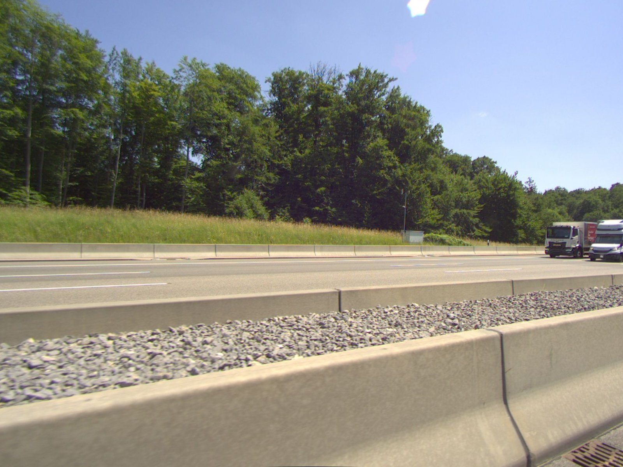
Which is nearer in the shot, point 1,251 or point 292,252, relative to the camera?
point 1,251

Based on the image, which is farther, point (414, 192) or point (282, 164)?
point (282, 164)

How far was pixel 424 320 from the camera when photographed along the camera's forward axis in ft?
13.2

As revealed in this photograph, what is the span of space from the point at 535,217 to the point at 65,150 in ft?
257

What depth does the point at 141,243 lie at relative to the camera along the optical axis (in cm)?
2143

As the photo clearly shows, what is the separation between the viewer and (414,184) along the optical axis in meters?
50.2

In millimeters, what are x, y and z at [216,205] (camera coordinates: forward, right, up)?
(62760, -15521, 4434)

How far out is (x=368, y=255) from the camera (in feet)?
85.5

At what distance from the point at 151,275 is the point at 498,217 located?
6538 cm

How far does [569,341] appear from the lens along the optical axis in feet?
10.2

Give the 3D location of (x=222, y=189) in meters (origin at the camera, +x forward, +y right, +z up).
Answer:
(52.08, -12.08, 5.69)

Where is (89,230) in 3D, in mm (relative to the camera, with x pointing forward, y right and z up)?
(24557, -14146, 154)

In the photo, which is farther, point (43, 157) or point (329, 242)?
point (43, 157)

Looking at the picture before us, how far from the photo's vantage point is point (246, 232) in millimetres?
30215

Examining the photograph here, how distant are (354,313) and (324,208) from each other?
48.8 meters

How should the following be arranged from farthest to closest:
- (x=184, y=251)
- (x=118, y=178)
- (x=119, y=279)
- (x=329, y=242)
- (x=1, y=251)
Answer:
1. (x=118, y=178)
2. (x=329, y=242)
3. (x=184, y=251)
4. (x=1, y=251)
5. (x=119, y=279)

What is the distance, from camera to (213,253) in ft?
75.0

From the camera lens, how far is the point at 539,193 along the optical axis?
74743 millimetres

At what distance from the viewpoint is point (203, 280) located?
1158cm

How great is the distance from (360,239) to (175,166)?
5359cm

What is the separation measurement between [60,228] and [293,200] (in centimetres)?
3335

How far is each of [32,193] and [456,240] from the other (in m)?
49.7

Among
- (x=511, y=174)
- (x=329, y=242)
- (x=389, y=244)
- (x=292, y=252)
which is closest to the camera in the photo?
(x=292, y=252)
